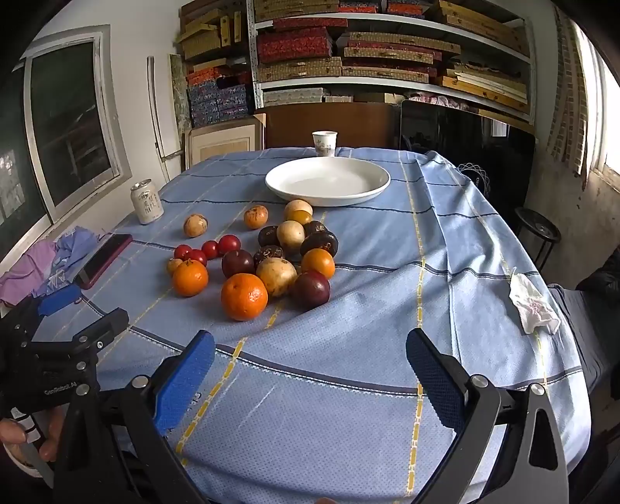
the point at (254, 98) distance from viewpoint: 1343 mm
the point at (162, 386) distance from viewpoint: 61 mm
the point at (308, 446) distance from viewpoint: 134 mm
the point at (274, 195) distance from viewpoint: 478 mm
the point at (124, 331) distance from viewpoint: 211 mm
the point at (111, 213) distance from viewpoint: 1050 mm
